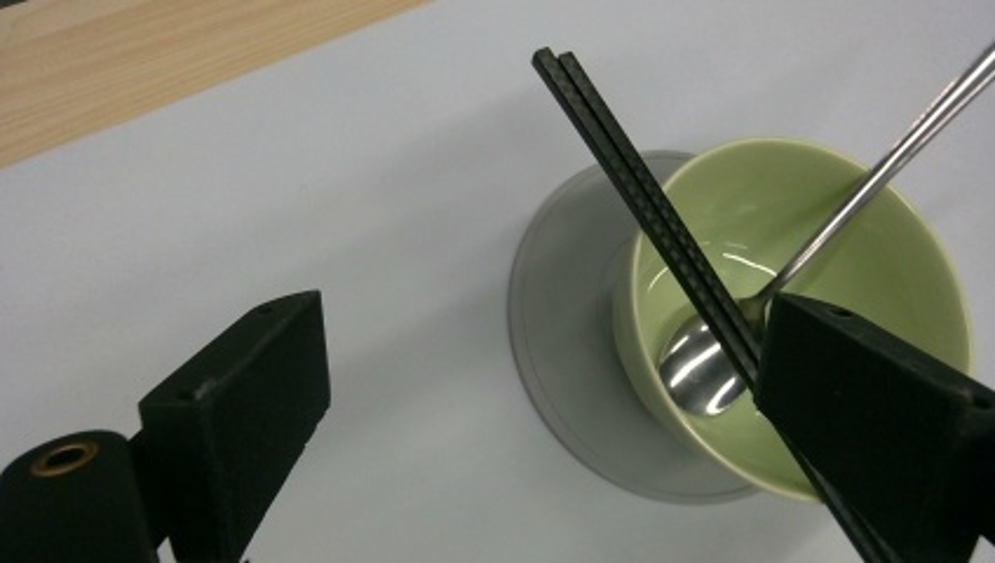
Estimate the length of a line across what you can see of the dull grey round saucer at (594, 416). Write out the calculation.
Real size ≈ 13.4 cm
Edges: (538, 211), (668, 500)
Size in the image = √((668 - 538)² + (500 - 211)²) = 317 px
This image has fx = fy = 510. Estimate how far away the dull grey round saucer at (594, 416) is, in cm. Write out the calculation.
Depth = focal length × real size / size in the image = 510 × 13.4 / 317 = 21.6 cm
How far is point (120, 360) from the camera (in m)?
0.20
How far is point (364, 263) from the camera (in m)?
0.22
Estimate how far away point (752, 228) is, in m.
0.21
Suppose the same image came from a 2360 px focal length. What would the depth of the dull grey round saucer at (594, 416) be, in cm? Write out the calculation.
Depth = focal length × real size / size in the image = 2360 × 13.4 / 317 = 99.8 cm
